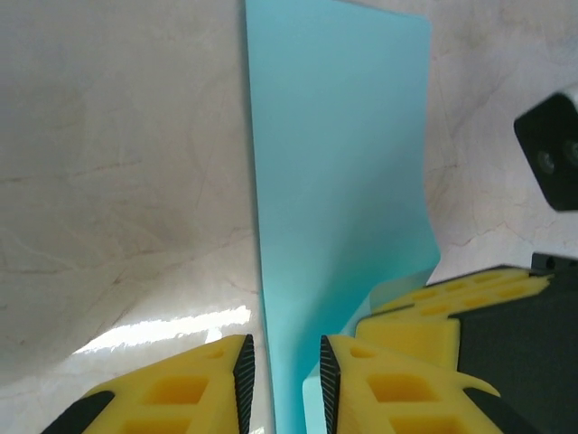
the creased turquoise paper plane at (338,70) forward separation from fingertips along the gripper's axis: 7.3 cm.
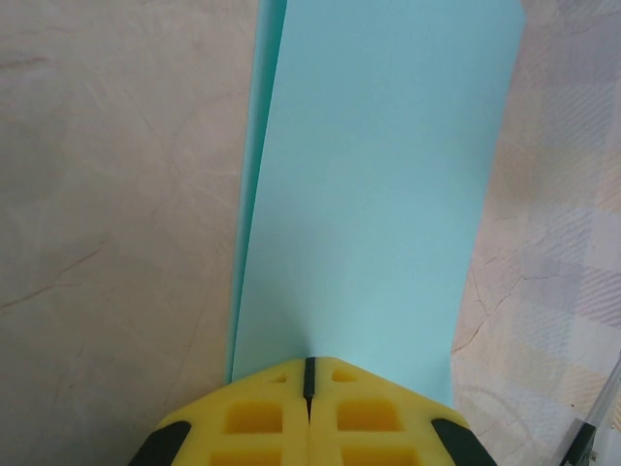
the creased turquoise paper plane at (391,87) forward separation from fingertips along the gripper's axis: 1.9 cm.
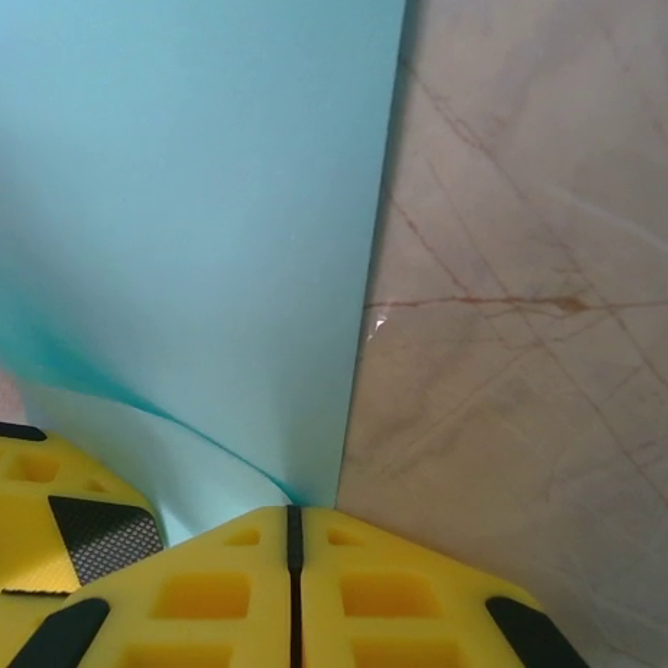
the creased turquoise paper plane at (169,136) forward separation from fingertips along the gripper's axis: 1.0 cm.
